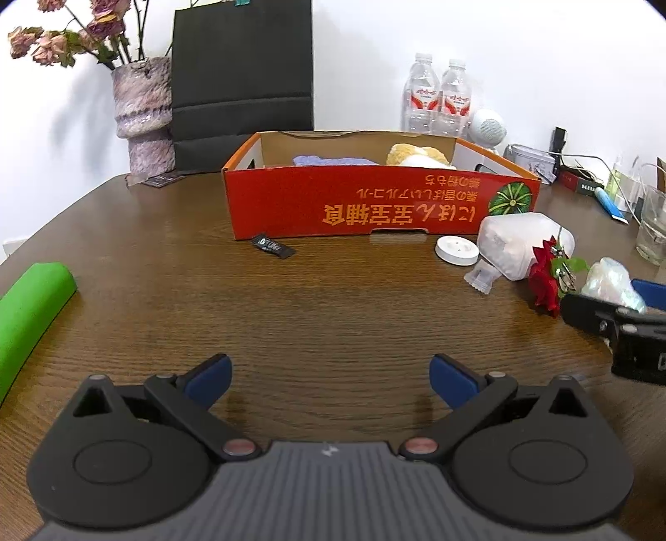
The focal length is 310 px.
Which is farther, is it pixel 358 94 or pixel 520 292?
pixel 358 94

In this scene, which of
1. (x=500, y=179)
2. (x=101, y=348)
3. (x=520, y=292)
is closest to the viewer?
(x=101, y=348)

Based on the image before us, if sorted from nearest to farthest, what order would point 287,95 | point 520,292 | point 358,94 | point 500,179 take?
point 520,292 → point 500,179 → point 287,95 → point 358,94

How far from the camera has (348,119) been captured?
1.829 feet

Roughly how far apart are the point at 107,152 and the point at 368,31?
63.9cm

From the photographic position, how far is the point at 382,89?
20.45 inches

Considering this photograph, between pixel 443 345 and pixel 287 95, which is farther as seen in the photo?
pixel 287 95

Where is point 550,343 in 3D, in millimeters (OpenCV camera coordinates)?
(153, 44, 176)

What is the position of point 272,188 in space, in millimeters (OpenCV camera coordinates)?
(-52, -79, 253)

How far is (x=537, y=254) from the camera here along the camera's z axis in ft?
0.639

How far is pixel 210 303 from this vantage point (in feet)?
0.687

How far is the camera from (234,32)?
36.5cm

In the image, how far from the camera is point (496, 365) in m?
0.165

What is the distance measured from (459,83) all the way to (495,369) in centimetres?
54.5

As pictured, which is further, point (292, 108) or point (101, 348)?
point (292, 108)

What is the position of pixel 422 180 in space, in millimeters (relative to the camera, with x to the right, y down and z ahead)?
(79, -89, 259)

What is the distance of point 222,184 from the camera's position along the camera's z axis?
0.431m

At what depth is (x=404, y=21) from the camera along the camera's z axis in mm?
431

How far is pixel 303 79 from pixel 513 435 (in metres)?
0.510

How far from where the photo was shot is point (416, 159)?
370mm

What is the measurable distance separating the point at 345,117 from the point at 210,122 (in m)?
0.261

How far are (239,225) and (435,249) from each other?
17.9 cm

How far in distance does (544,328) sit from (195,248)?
1.001 feet
